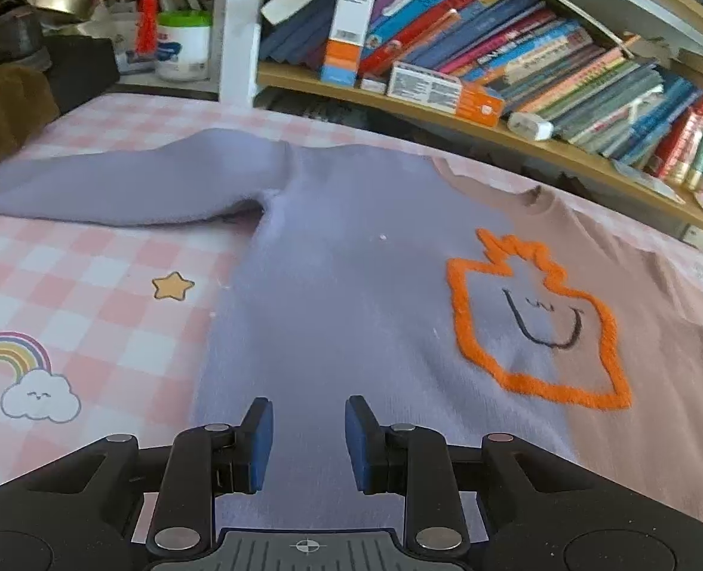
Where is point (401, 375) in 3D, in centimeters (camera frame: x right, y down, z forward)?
(2.6, 4.6, 22.5)

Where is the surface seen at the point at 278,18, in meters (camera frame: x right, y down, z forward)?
(-0.075, -0.298, 0.429)

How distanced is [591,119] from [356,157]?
0.39 metres

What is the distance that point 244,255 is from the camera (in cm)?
27.1

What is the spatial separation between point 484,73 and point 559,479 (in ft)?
1.91

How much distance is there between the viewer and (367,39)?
1.724 ft

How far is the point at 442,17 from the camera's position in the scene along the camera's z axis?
49.6cm

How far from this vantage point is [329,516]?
0.526ft

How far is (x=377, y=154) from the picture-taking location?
42.3cm

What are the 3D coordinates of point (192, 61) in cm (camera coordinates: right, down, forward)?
(-21.3, -31.4, 53.5)

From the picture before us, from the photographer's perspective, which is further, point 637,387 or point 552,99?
point 552,99

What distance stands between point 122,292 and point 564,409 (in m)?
0.27

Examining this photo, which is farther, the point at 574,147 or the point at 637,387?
the point at 574,147

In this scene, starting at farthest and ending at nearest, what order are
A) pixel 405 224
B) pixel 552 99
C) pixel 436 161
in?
1. pixel 552 99
2. pixel 436 161
3. pixel 405 224

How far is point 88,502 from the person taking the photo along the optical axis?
2.34 inches

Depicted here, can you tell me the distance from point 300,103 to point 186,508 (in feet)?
1.97

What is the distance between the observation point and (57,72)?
0.41 metres

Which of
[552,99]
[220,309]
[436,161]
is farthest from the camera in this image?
[552,99]

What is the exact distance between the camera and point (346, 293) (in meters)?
0.27

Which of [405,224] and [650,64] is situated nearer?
[405,224]

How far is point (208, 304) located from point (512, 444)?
19.9cm

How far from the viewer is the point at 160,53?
1.720 feet

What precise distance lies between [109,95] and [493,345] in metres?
0.55
